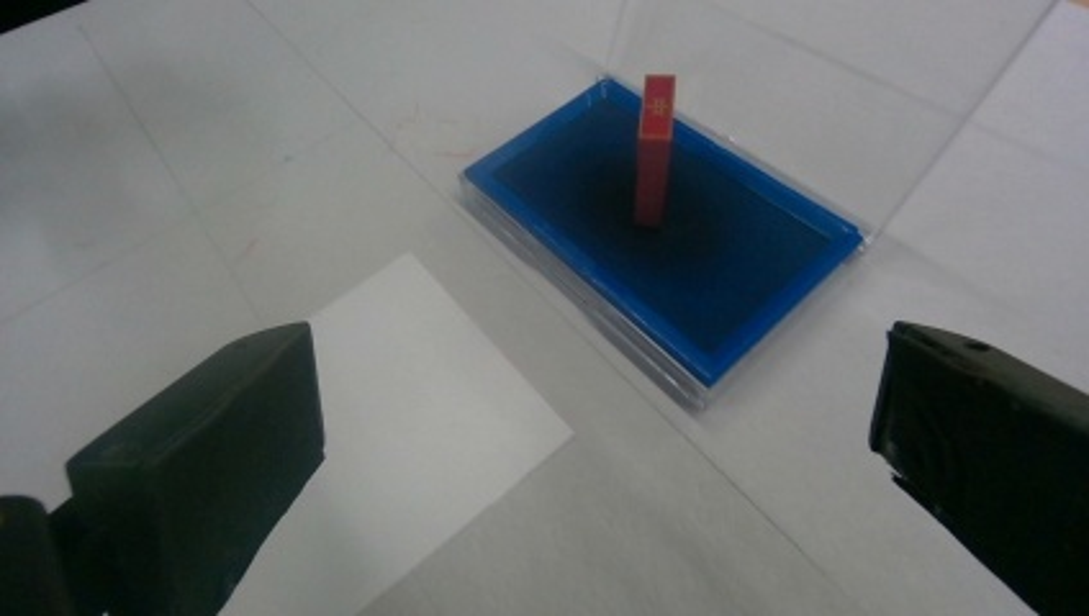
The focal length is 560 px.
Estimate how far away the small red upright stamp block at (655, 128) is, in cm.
19.2
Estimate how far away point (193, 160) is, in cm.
28.0
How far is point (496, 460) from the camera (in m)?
0.183
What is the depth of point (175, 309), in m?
0.232
